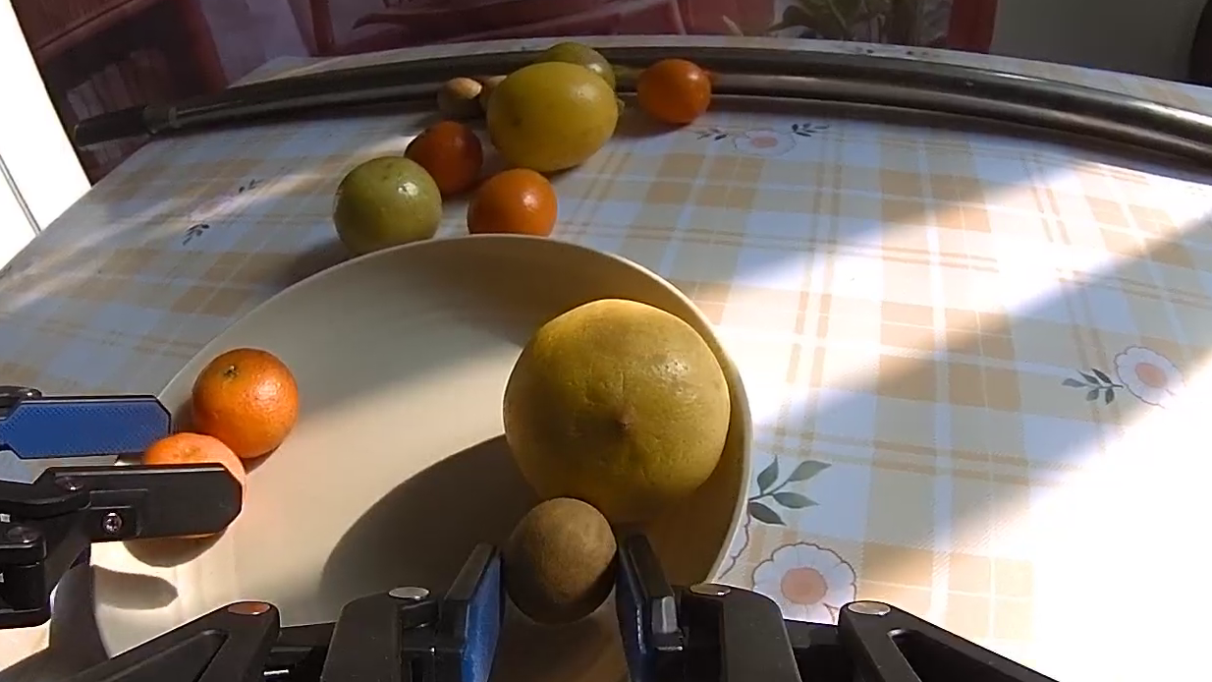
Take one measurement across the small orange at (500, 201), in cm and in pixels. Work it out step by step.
Actual span ≈ 3.5 cm
Opposite edges: (471, 200), (555, 203)
Apparent span = √((555 − 471)² + (203 − 200)²) = 84 px
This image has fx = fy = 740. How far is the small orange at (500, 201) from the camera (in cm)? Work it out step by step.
Depth = focal length × actual span / apparent span = 740 × 3.5 / 84 = 30.8 cm
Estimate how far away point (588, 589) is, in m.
0.132
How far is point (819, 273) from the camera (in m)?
0.266
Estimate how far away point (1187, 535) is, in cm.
15.6
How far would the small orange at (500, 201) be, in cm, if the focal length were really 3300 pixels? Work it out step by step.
Depth = focal length × actual span / apparent span = 3300 × 3.5 / 84 = 137.5 cm
